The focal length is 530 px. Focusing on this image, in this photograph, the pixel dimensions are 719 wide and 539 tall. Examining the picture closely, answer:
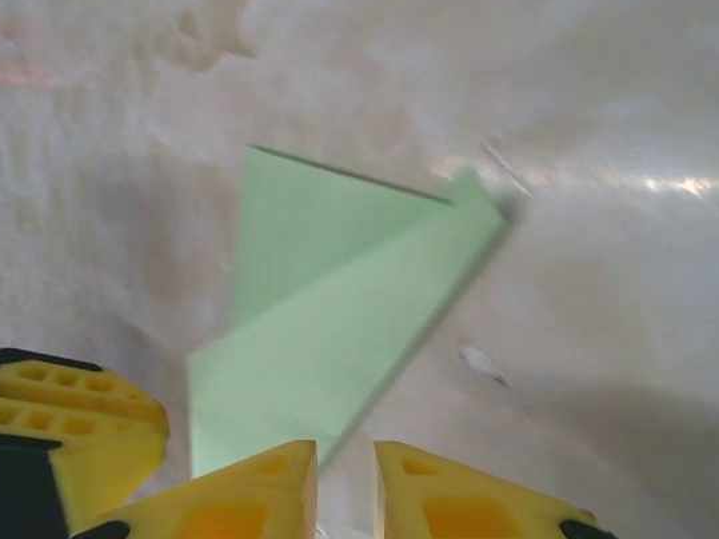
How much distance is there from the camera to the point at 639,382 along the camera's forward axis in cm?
9.1

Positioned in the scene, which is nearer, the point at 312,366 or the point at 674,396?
the point at 674,396

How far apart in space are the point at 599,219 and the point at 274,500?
0.229 feet

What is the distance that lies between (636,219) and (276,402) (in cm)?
11.7

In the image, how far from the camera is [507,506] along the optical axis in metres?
0.068

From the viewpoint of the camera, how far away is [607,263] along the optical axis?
9.2 cm

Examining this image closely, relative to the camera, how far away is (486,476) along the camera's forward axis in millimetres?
76

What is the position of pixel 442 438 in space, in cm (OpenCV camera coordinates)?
(1.9, 3.9, 12.2)

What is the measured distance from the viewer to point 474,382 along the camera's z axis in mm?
114

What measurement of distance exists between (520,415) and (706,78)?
0.068 m

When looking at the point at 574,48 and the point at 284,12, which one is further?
the point at 284,12

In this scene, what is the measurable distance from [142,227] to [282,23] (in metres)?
0.113

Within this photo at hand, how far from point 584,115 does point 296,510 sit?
0.257 ft

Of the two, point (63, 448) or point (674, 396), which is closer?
point (674, 396)

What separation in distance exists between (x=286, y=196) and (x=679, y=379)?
0.104 meters

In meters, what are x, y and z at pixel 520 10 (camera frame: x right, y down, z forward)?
(0.029, -0.048, 0.096)

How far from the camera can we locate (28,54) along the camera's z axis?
28.7 cm

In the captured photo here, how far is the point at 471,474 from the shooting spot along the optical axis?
0.076 meters

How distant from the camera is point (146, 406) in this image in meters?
0.193

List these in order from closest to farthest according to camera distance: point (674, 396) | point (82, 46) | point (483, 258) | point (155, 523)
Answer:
point (155, 523) < point (674, 396) < point (483, 258) < point (82, 46)

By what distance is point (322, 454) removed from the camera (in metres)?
0.153

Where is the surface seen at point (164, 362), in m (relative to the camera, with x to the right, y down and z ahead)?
(-0.082, 0.039, 0.218)

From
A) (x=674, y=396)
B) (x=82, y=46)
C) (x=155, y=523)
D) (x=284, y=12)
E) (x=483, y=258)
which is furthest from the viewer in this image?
(x=82, y=46)
